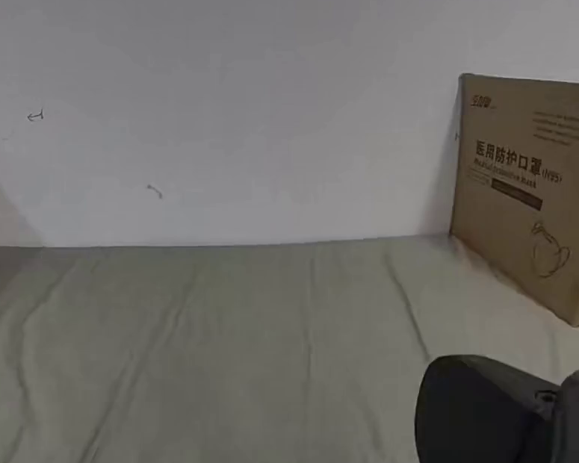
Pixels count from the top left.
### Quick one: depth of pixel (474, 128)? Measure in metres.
1.185 metres

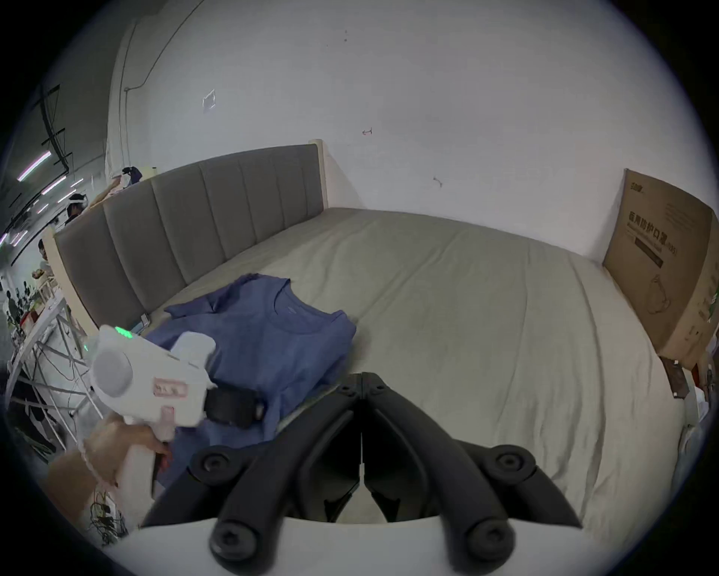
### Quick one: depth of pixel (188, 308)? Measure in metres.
0.410 metres

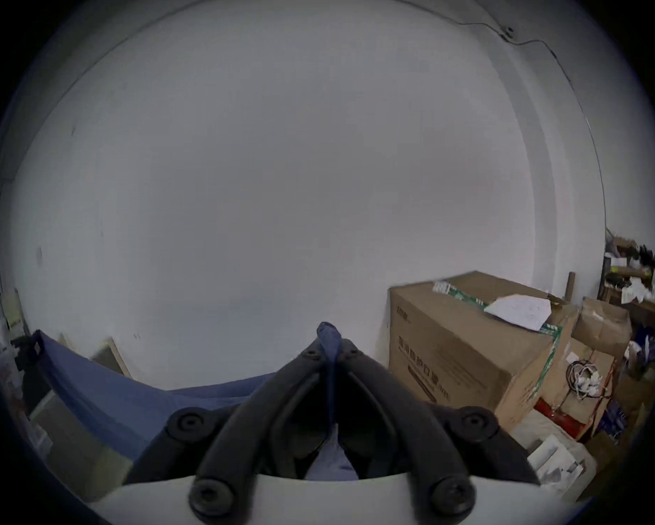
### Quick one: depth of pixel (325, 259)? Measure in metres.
0.749 metres

